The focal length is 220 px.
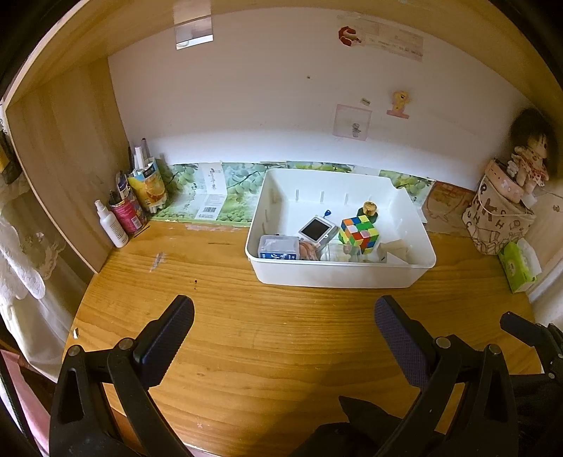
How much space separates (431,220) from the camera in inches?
18.64

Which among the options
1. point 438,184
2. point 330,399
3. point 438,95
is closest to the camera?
point 330,399

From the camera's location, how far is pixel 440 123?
32.7 centimetres

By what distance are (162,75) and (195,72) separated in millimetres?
82

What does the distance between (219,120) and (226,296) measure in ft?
1.163

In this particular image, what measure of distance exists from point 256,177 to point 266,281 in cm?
26.0

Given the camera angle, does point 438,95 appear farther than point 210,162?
No

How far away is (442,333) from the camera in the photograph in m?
0.284

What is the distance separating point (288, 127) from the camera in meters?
0.402

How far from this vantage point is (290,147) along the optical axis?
0.435 meters

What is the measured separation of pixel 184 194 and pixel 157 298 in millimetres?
314

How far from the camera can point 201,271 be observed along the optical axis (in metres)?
0.391

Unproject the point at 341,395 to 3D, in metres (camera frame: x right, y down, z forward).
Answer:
(0.085, 0.231, 0.240)

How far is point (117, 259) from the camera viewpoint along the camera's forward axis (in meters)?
0.406

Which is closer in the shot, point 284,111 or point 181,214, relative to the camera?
point 284,111

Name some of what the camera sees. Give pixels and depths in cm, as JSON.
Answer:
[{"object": "white bin", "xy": [337, 272], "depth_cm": 31.8}, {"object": "gold cap", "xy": [367, 211], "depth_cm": 44.2}, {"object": "dark screen", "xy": [315, 229], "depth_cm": 42.2}, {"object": "blue label", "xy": [278, 256], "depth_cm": 31.3}, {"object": "colour cube", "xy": [359, 233], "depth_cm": 37.3}]

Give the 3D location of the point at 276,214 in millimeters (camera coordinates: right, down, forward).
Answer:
(-12, -47, 487)

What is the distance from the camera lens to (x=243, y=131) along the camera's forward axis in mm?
416
